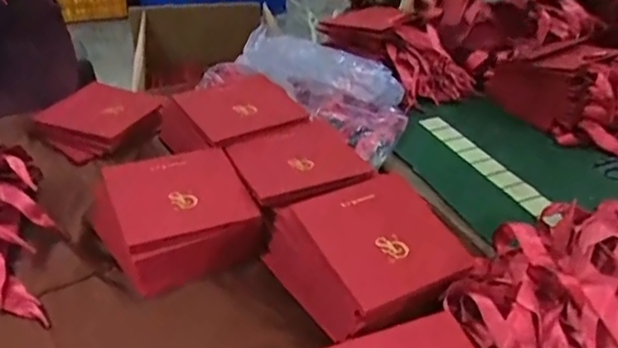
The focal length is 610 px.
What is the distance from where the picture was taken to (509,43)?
1051 mm

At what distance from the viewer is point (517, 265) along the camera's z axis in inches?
24.45

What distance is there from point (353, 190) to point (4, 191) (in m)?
0.375

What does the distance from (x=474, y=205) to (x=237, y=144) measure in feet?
1.110

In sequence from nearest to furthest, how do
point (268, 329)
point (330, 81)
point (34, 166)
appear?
point (268, 329) → point (34, 166) → point (330, 81)

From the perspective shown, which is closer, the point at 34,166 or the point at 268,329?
the point at 268,329

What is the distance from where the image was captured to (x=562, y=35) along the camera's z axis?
111.9cm

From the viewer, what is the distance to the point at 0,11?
1083 mm

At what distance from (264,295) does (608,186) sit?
52.3cm

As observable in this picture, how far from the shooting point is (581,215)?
27.23 inches

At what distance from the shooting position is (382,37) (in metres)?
0.900

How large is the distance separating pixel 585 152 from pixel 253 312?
563mm

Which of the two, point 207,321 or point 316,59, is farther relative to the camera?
point 316,59

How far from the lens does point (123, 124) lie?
832 mm

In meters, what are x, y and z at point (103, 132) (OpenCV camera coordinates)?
(-0.277, -0.055, 0.818)

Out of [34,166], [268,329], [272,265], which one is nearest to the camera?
[268,329]

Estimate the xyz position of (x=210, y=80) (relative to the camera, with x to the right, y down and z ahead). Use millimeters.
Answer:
(-159, -151, 984)

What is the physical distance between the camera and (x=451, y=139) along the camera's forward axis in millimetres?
884

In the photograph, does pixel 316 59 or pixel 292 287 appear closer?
pixel 292 287

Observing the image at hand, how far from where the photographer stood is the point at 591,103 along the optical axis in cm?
88.3

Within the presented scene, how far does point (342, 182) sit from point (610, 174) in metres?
0.414

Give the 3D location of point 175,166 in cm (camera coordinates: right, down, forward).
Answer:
(-15.4, -0.8, 69.9)

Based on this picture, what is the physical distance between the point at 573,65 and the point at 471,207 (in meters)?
0.258
